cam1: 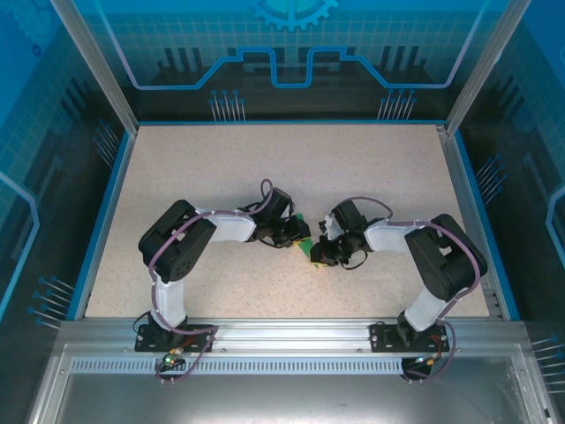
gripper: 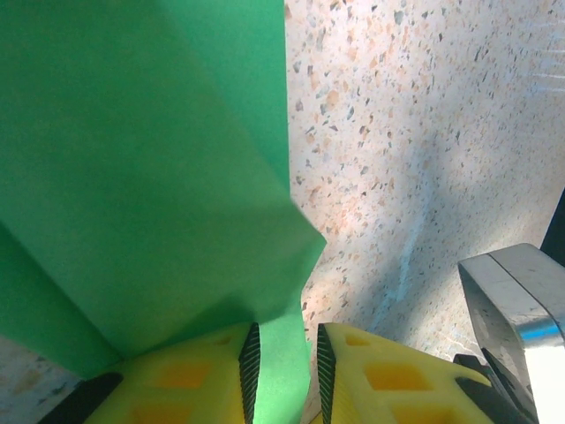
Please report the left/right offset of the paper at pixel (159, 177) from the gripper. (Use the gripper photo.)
left: 0.9 in
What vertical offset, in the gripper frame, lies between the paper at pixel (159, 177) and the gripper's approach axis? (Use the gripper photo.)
up: 2.0 in
